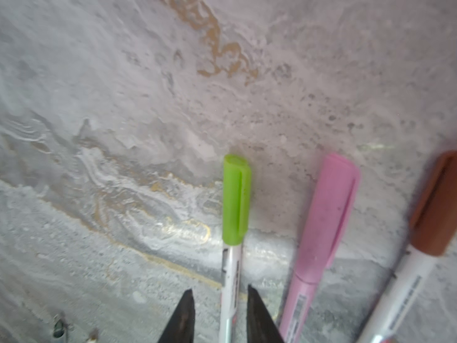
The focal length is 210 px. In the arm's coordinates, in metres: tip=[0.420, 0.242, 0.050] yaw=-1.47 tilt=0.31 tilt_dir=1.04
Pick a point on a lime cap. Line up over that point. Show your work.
Lime cap: at (236, 200)
Going straight down, the gripper lands at: (225, 272)
Error right in the picture ≈ 0.006 m
Error up in the picture ≈ 0.040 m
Picture right, in the arm's axes = (cos(yaw), sin(yaw)) = (cos(-1.47), sin(-1.47)) = (0.101, -0.995)
Picture up, in the arm's axes = (-sin(yaw), cos(yaw)) = (0.995, 0.101)
Move = error right * picture right + error up * picture up = 0.006 * (0.101, -0.995) + 0.040 * (0.995, 0.101) = (0.040, -0.002) m
New position = tip + move = (0.420, 0.242) + (0.040, -0.002) = (0.460, 0.240) m
Length of the move = sqrt(0.040^2 + (-0.002)^2) = 0.040 m
Lined up before the move (within 0.02 m)? 0.040 >= 0.02, so no
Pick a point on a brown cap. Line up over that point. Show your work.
Brown cap: at (455, 200)
Going straight down, the gripper lands at: (225, 272)
Error right in the picture ≈ 0.088 m
Error up in the picture ≈ 0.046 m
Picture right, in the arm's axes = (cos(yaw), sin(yaw)) = (cos(-1.47), sin(-1.47)) = (0.101, -0.995)
Picture up, in the arm's axes = (-sin(yaw), cos(yaw)) = (0.995, 0.101)
Move = error right * picture right + error up * picture up = 0.088 * (0.101, -0.995) + 0.046 * (0.995, 0.101) = (0.055, -0.083) m
New position = tip + move = (0.420, 0.242) + (0.055, -0.083) = (0.475, 0.159) m
Length of the move = sqrt(0.055^2 + (-0.083)^2) = 0.100 m
Lined up before the move (within 0.02 m)? 0.100 >= 0.02, so no
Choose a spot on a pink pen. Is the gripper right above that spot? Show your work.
Pink pen: at (322, 226)
Going straight down, the gripper lands at: (225, 272)
Error right in the picture ≈ 0.043 m
Error up in the picture ≈ 0.032 m
Picture right, in the arm's axes = (cos(yaw), sin(yaw)) = (cos(-1.47), sin(-1.47)) = (0.101, -0.995)
Picture up, in the arm's axes = (-sin(yaw), cos(yaw)) = (0.995, 0.101)
Move = error right * picture right + error up * picture up = 0.043 * (0.101, -0.995) + 0.032 * (0.995, 0.101) = (0.036, -0.040) m
New position = tip + move = (0.420, 0.242) + (0.036, -0.040) = (0.456, 0.202) m
Length of the move = sqrt(0.036^2 + (-0.040)^2) = 0.054 m
Lined up (within 0.02 m)? 0.054 >= 0.02, so no
